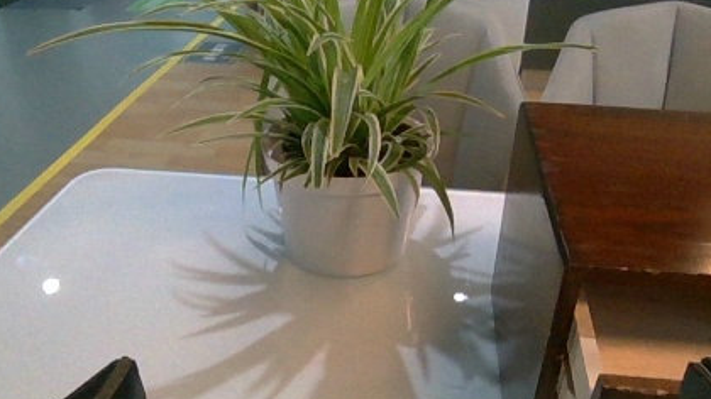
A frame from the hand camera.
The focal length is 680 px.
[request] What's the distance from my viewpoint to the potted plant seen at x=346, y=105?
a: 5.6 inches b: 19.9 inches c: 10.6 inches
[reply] b
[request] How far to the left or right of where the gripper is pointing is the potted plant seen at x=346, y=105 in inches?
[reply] 0.3 inches left
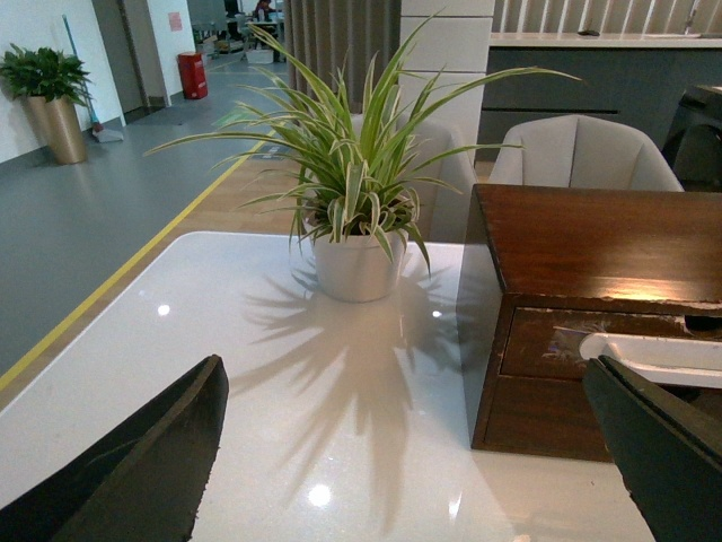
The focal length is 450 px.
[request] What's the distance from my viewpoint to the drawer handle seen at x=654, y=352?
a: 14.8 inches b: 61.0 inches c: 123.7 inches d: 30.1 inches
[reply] a
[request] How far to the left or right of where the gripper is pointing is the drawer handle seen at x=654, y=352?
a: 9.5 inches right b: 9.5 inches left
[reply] a
